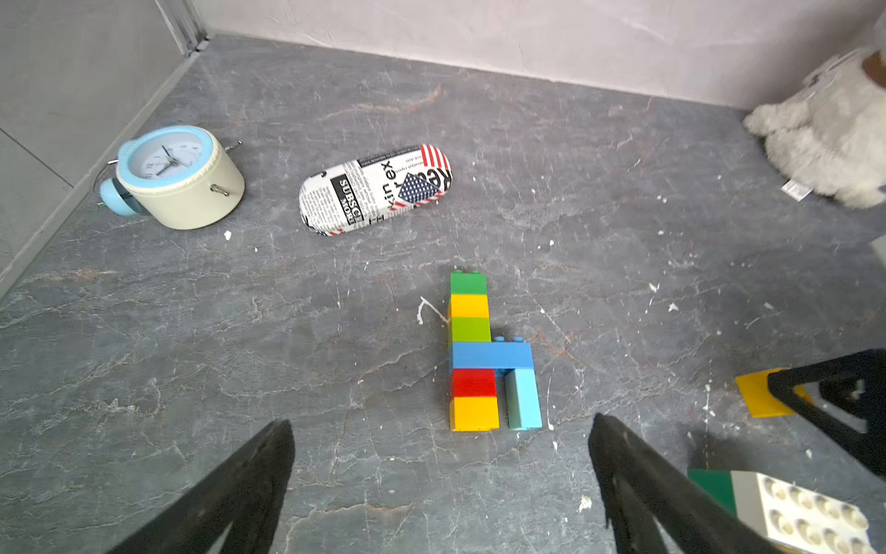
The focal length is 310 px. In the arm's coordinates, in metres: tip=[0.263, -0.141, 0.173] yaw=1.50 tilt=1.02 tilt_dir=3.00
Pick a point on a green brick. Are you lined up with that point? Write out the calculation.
Green brick: pixel (465, 283)
Spot straight below the gripper: (418, 457)
Gap right in the image: about 0.035 m
Gap up in the image: about 0.122 m
Image right, in the arm's axes = (cos(yaw), sin(yaw)) = (cos(1.50), sin(1.50)) = (0.071, 0.997)
Image up, in the arm's axes = (-sin(yaw), cos(yaw)) = (-0.997, 0.071)
Move = gap right * image right + gap up * image up = 0.035 * (0.071, 0.997) + 0.122 * (-0.997, 0.071) = (-0.119, 0.044) m
Goal = tip + move = (0.263, -0.141) + (-0.119, 0.044) = (0.144, -0.097) m
Distance to move = sqrt((-0.119)^2 + 0.044^2) = 0.127 m
Lined up (within 0.02 m)? 0.127 >= 0.02, so no
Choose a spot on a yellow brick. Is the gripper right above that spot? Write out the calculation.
Yellow brick: pixel (472, 412)
Spot straight below the gripper: (418, 457)
Gap right in the image: about 0.036 m
Gap up in the image: about 0.026 m
Image right, in the arm's axes = (cos(yaw), sin(yaw)) = (cos(1.50), sin(1.50)) = (0.071, 0.997)
Image up, in the arm's axes = (-sin(yaw), cos(yaw)) = (-0.997, 0.071)
Move = gap right * image right + gap up * image up = 0.036 * (0.071, 0.997) + 0.026 * (-0.997, 0.071) = (-0.023, 0.038) m
Goal = tip + move = (0.263, -0.141) + (-0.023, 0.038) = (0.240, -0.103) m
Distance to move = sqrt((-0.023)^2 + 0.038^2) = 0.044 m
Lined up (within 0.02 m)? 0.044 >= 0.02, so no
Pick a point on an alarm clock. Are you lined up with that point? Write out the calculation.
Alarm clock: pixel (180, 179)
Spot straight below the gripper: (418, 457)
Gap right in the image: about -0.213 m
Gap up in the image: about 0.189 m
Image right, in the arm's axes = (cos(yaw), sin(yaw)) = (cos(1.50), sin(1.50)) = (0.071, 0.997)
Image up, in the arm's axes = (-sin(yaw), cos(yaw)) = (-0.997, 0.071)
Move = gap right * image right + gap up * image up = -0.213 * (0.071, 0.997) + 0.189 * (-0.997, 0.071) = (-0.204, -0.199) m
Goal = tip + move = (0.263, -0.141) + (-0.204, -0.199) = (0.059, -0.340) m
Distance to move = sqrt((-0.204)^2 + (-0.199)^2) = 0.285 m
Lined up (within 0.02 m)? 0.285 >= 0.02, so no
